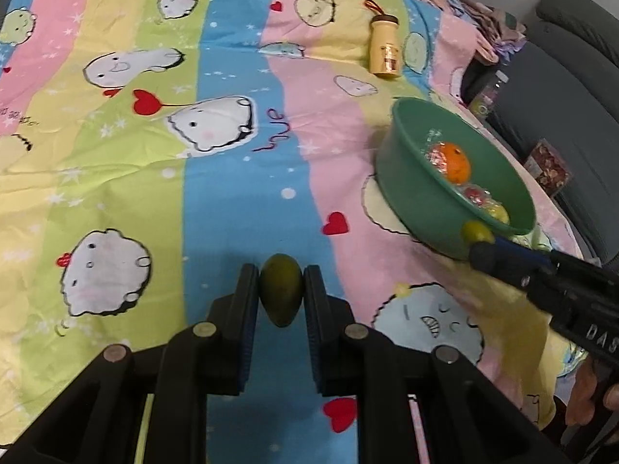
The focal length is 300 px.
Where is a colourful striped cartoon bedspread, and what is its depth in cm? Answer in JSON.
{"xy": [114, 154], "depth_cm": 25.0}
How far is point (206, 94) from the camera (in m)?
0.38
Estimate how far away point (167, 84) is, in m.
0.36
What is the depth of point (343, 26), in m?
0.56
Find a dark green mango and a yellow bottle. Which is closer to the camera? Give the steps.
Dark green mango: pixel (280, 288), depth ≈ 11.2 cm
Yellow bottle: pixel (386, 50), depth ≈ 54.5 cm
Comparison: 11.2 < 54.5
Closer: dark green mango
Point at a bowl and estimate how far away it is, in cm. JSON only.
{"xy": [410, 173], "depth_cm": 24.7}
